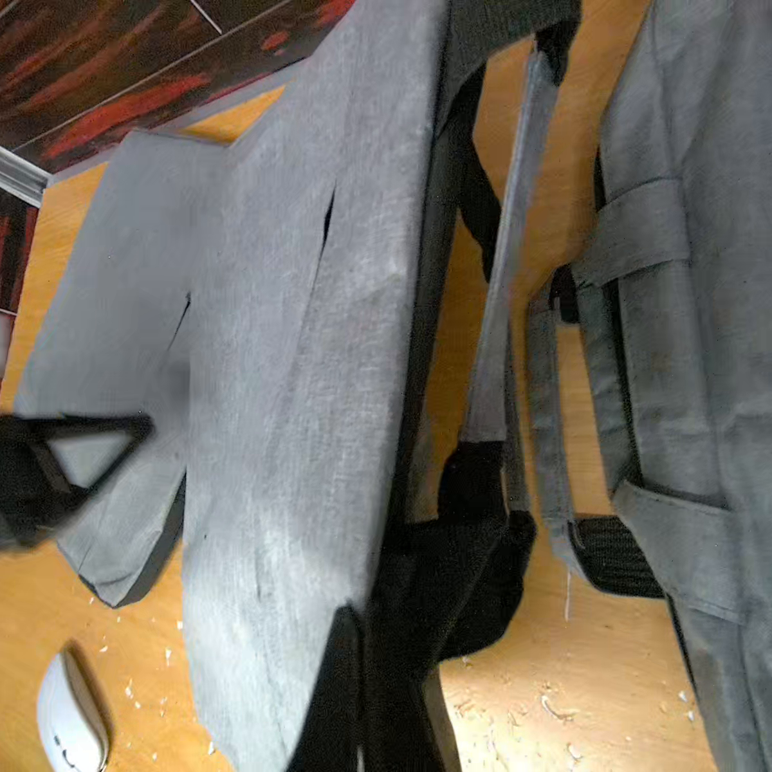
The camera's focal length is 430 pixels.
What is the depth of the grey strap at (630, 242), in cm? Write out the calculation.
Actual size ≈ 3.8 cm
Opposite edges: (617, 198), (639, 270)
Size in pixels = √((639 - 617)² + (270 - 198)²) = 75 px
Distance = focal length · actual size / size in pixels = 430 · 3.8 / 75 = 21.8 cm
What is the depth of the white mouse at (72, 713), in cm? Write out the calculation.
Actual size ≈ 5.7 cm
Opposite edges: (38, 727), (95, 705)
Size in pixels = √((95 - 38)² + (727 - 705)²) = 61 px
Distance = focal length · actual size / size in pixels = 430 · 5.7 / 61 = 40.2 cm
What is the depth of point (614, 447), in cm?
22.7
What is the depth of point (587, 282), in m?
0.247
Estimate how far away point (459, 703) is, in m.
0.250
